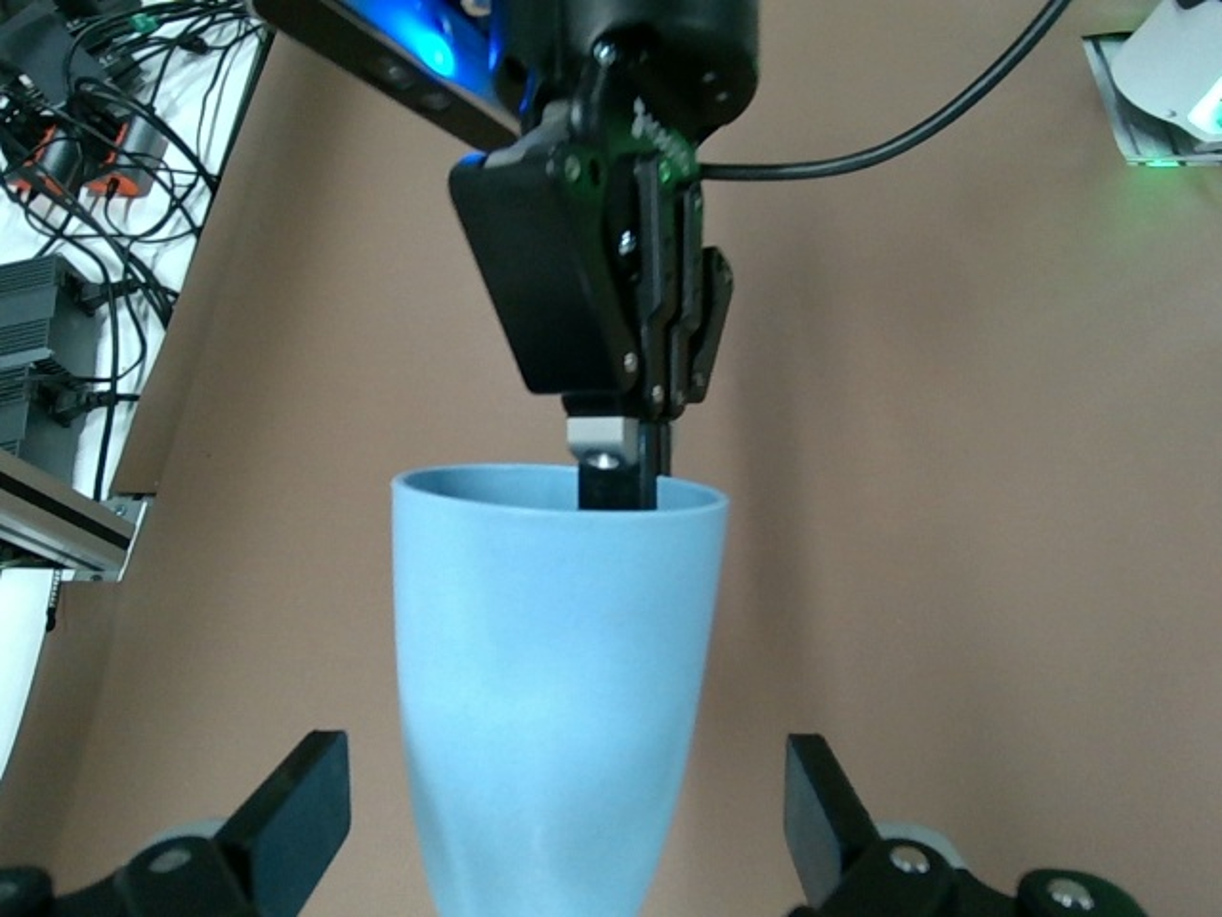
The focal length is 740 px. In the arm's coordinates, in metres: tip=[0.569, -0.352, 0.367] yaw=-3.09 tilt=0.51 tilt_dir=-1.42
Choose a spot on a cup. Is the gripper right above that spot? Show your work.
Cup: at (554, 621)
Where the gripper would land: (589, 756)
Error right in the image ≈ -0.007 m
Error up in the image ≈ 0.033 m
Image right, in the arm's axes = (cos(yaw), sin(yaw)) = (cos(-3.09), sin(-3.09)) = (-0.999, -0.052)
Image up, in the arm's axes = (-sin(yaw), cos(yaw)) = (0.052, -0.999)
Move = error right × image right + error up × image up = -0.007 × (-0.999, -0.052) + 0.033 × (0.052, -0.999) = (0.009, -0.033) m
New position = tip + move = (0.569, -0.352) + (0.009, -0.033) = (0.578, -0.385) m
Distance to move = √(0.009² + (-0.033)²) = 0.034 m
Lined up (within 0.02 m)? 0.034 ≥ 0.02, so no
